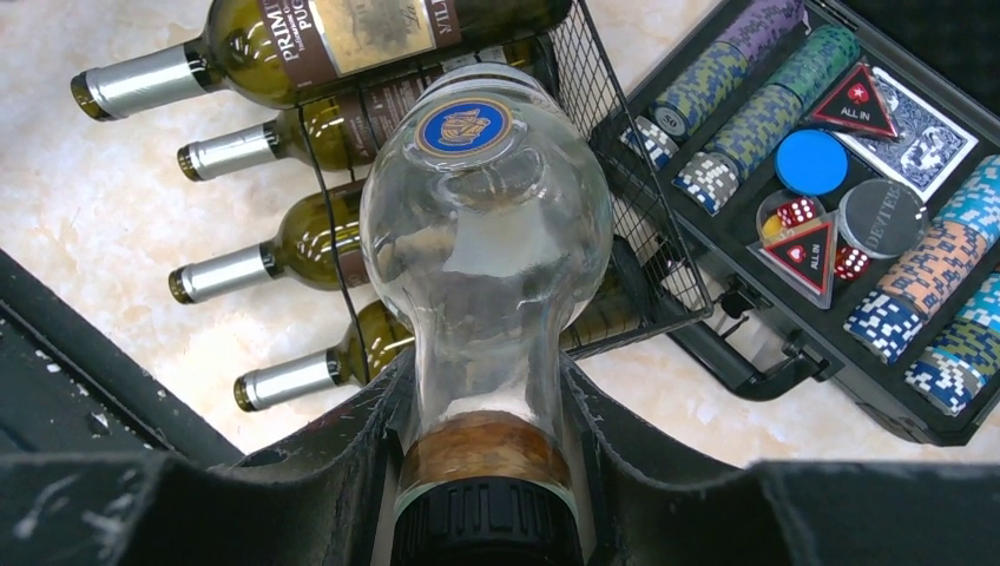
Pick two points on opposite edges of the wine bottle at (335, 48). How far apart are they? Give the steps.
True span ≈ 24.3 cm
Edges: (119, 63), (530, 35)
Span in the image = √((530 - 119)² + (63 - 35)²) = 412 px
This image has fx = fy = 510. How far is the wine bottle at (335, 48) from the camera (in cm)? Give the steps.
Depth = focal length · true span / span in the image = 510 · 24.3 / 412 = 30.1 cm
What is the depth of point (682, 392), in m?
0.40
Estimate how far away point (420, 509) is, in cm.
8.8
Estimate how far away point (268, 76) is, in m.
0.29
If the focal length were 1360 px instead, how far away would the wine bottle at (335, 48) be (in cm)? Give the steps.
Depth = focal length · true span / span in the image = 1360 · 24.3 / 412 = 80.2 cm
